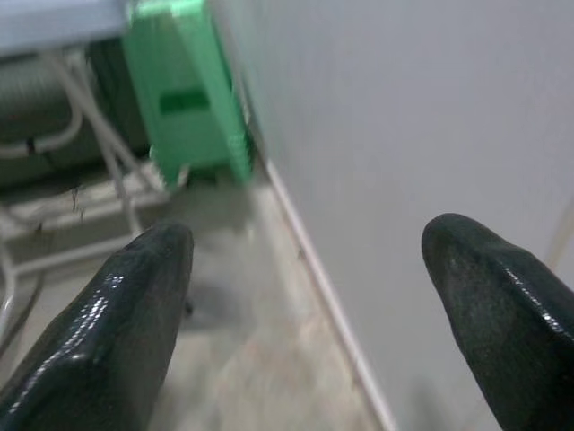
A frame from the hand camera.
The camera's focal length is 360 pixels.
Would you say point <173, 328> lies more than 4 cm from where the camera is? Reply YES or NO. YES
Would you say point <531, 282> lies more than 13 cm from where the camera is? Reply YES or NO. NO
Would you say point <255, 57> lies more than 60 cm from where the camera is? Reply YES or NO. YES
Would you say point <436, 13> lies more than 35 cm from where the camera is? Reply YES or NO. NO
